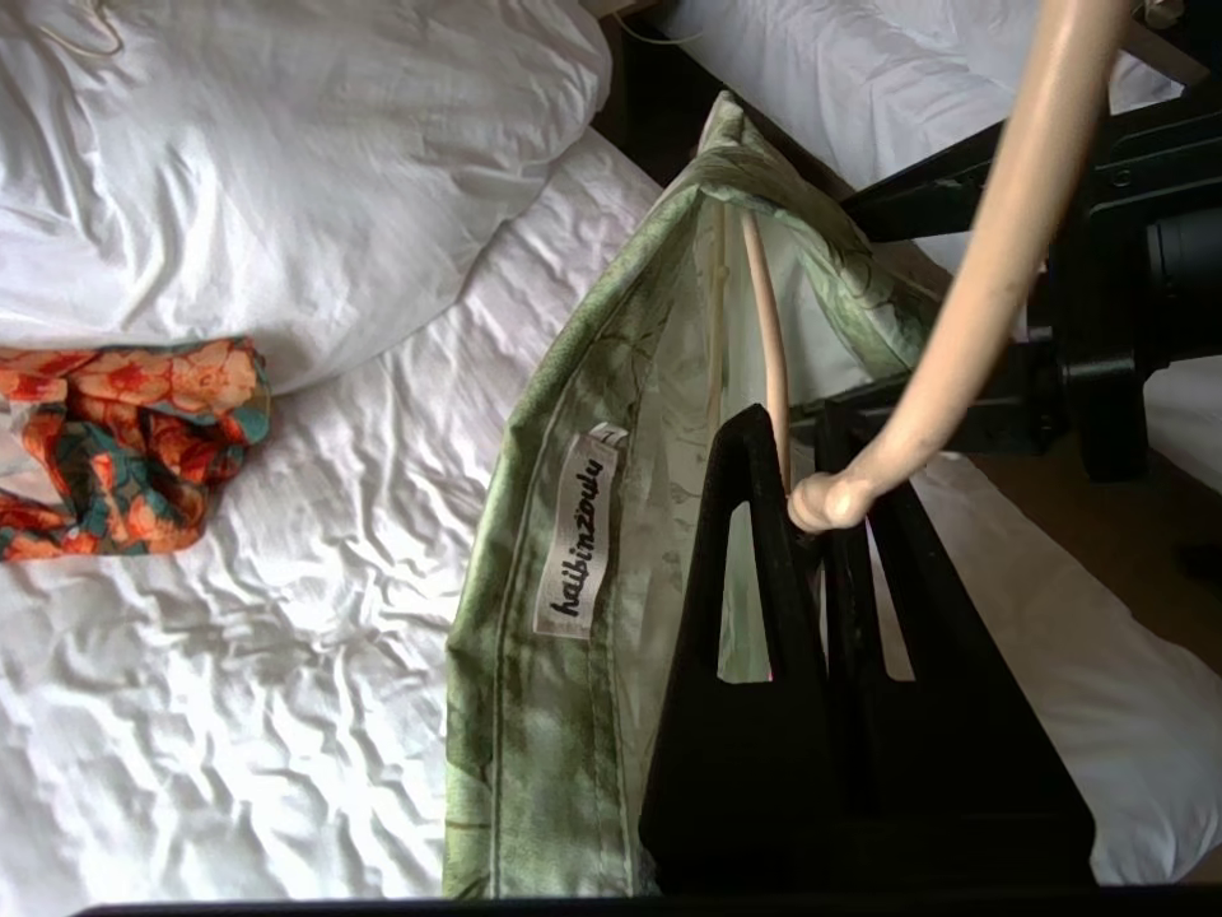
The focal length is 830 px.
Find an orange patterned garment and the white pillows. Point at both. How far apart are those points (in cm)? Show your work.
Orange patterned garment: pixel (87, 441), depth ≈ 85.2 cm
White pillows: pixel (227, 154), depth ≈ 87.6 cm
Offset in the image plane ≈ 33.5 cm
Depth offset = 87.6 - 85.2 = 2.4 cm
Total distance = √(offset in the image plane² + depth offset²) = √(33.5² + 2.4²) = 33.6 cm
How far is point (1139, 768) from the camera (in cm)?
79.0
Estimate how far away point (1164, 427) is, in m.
1.307
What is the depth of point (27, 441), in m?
0.821
